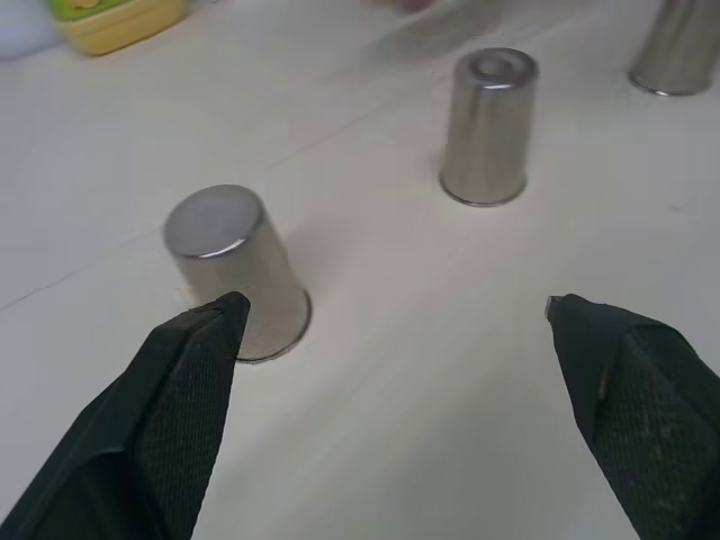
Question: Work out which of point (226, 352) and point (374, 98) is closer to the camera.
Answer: Point (226, 352), it seems.

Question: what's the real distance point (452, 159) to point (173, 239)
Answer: Approximately 174 mm.

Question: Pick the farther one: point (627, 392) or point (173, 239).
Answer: Point (173, 239), by depth.

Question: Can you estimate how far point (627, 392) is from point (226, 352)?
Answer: Straight line: 72 mm.

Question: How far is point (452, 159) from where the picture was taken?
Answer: It's roughly 279 mm from the lens.

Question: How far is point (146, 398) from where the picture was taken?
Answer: Roughly 62 mm from the viewpoint.

